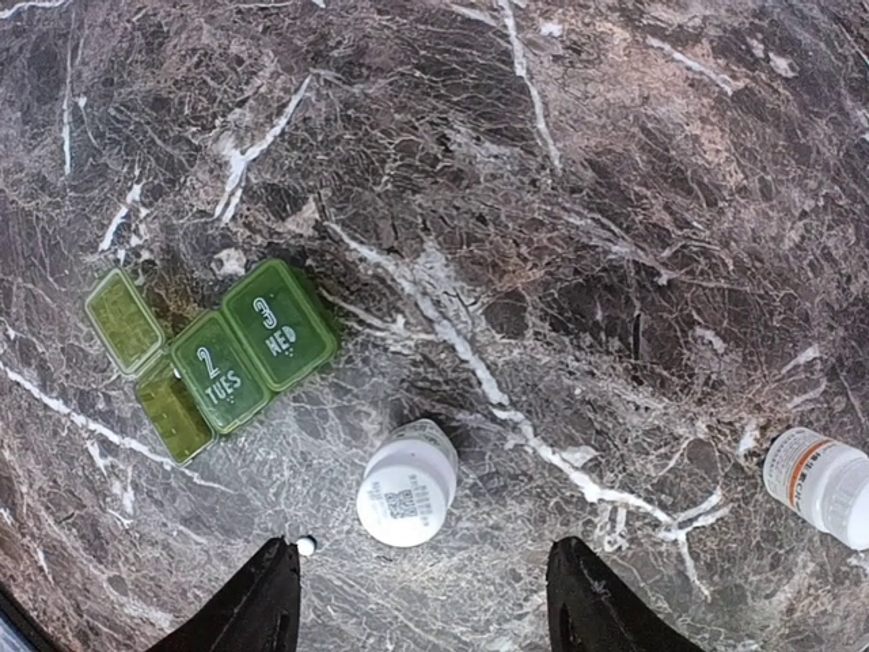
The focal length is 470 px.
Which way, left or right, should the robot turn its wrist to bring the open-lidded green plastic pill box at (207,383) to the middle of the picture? left
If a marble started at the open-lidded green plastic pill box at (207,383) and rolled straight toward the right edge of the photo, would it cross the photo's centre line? yes
